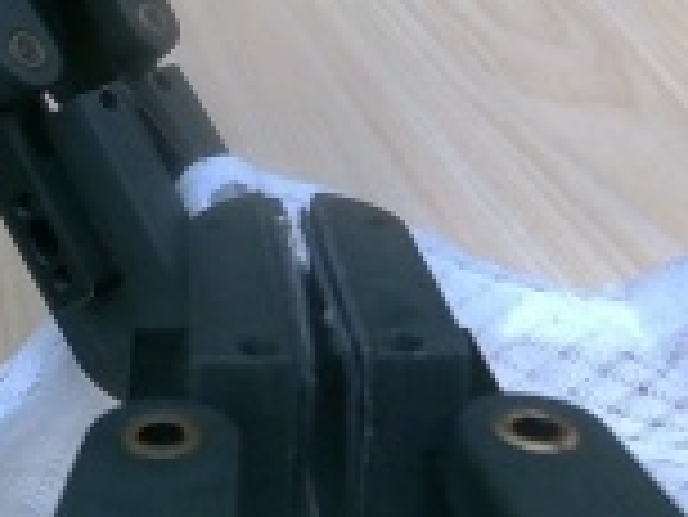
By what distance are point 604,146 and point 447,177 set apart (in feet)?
0.129

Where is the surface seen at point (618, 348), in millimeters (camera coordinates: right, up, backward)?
(52, -17, -198)

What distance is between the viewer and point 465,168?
24.6 cm

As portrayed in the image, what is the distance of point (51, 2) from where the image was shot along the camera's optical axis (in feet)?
0.434

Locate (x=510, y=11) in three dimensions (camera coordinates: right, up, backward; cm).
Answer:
(4.7, 7.2, -28.9)

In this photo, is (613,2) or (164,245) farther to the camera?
(613,2)

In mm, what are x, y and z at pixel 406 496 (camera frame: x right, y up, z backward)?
(5, -19, -80)

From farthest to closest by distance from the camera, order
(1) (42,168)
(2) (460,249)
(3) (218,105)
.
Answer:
(3) (218,105) > (2) (460,249) > (1) (42,168)

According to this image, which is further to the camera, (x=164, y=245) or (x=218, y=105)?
(x=218, y=105)

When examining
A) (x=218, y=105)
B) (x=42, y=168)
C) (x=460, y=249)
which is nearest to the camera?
(x=42, y=168)

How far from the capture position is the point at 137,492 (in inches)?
2.47

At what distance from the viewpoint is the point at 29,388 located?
0.161 meters

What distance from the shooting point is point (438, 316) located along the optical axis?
84mm

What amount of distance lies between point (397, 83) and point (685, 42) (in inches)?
3.04

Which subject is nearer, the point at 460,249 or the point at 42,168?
the point at 42,168

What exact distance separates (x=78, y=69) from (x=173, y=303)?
0.041 meters

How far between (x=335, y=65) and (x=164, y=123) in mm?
149

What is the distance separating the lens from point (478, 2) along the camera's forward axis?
293mm

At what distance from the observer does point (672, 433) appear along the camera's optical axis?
0.190 metres

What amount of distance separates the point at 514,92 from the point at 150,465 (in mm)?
216

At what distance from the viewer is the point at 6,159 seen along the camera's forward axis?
0.367 feet

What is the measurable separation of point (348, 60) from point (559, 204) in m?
0.076

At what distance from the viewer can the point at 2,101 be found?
0.109 metres
